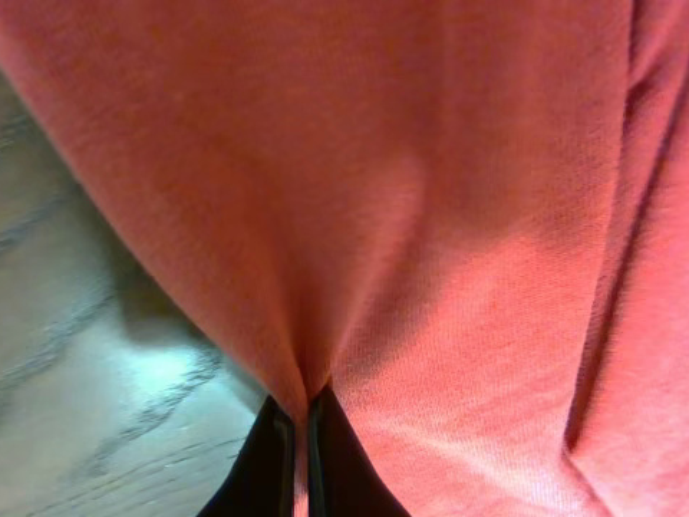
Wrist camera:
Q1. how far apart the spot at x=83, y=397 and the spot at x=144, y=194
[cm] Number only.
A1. 4

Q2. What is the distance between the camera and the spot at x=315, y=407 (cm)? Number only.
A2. 8

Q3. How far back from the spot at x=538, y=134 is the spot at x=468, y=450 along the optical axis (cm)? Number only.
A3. 3

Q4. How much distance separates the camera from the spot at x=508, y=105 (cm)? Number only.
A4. 7

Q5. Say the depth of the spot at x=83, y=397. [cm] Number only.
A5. 9

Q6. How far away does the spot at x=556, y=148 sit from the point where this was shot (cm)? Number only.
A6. 8

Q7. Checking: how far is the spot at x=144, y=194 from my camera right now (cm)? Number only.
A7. 7

